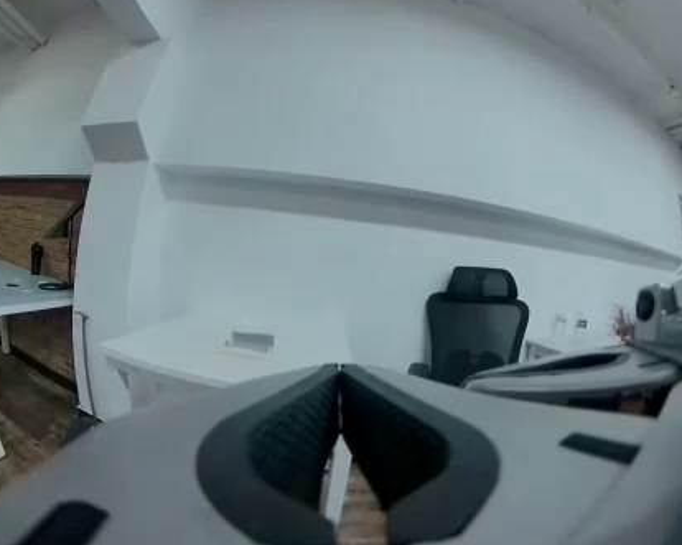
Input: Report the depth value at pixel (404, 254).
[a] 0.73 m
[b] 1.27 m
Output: [b]
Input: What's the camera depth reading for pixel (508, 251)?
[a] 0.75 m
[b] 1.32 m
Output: [b]
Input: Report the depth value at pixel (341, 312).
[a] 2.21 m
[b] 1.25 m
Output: [b]
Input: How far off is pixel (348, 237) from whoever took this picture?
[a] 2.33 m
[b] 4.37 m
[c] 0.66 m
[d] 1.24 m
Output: [d]
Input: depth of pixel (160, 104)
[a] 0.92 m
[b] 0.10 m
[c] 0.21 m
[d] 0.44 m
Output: [a]
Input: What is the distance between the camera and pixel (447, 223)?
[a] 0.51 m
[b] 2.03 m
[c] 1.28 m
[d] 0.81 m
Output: [c]
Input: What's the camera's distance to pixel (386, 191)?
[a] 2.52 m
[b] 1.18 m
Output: [b]
